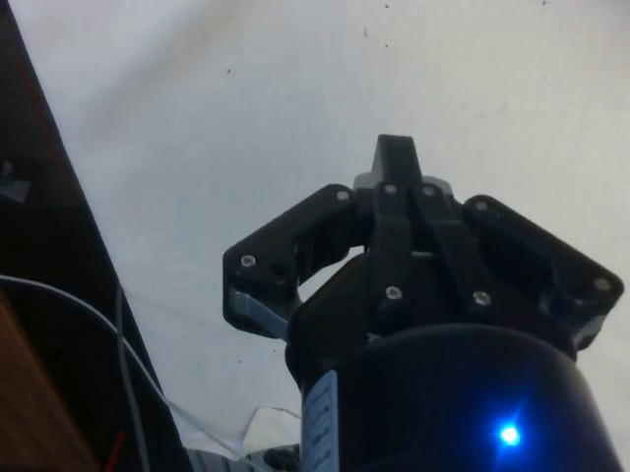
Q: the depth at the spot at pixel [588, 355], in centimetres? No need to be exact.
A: 68 centimetres
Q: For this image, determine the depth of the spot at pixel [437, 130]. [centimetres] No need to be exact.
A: 50 centimetres
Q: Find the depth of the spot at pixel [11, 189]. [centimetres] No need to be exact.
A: 120 centimetres
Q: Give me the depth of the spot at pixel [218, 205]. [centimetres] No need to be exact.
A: 59 centimetres
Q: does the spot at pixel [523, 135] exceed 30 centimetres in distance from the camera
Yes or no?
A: Yes
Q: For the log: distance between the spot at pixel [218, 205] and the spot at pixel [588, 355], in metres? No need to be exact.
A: 0.44 metres
